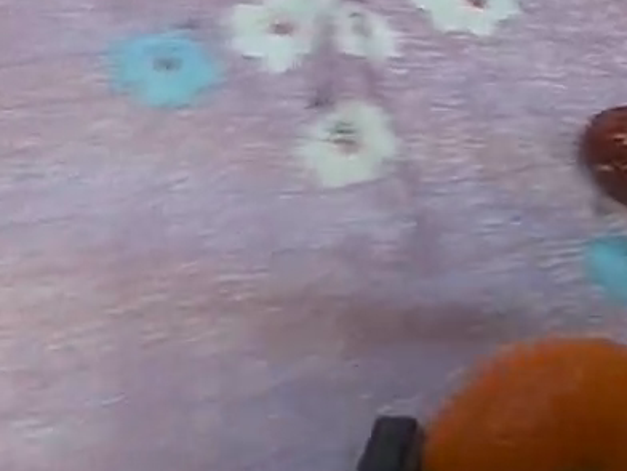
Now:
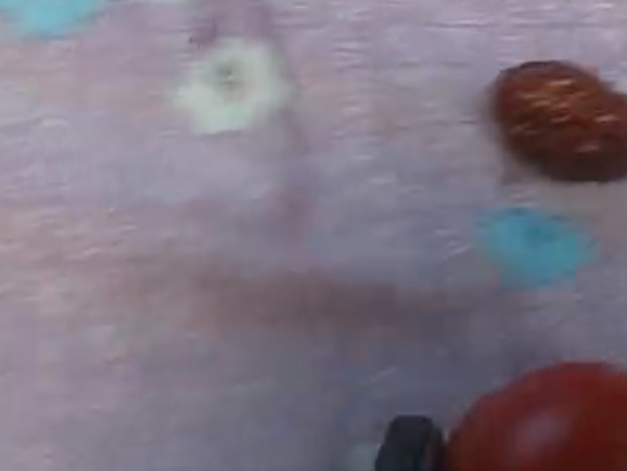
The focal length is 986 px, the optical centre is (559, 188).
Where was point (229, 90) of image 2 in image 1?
[348, 147]
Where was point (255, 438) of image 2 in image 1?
hidden
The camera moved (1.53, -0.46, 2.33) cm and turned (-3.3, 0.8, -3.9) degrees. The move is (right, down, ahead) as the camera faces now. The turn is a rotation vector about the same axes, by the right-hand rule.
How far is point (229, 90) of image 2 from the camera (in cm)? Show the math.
In image 1: (348, 147)
Lens distortion: too large to triangulate
Depth by eye: about 16.8 cm
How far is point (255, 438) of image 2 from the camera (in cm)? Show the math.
In image 1: hidden, so can't triangulate
Depth by eye: about 14.0 cm
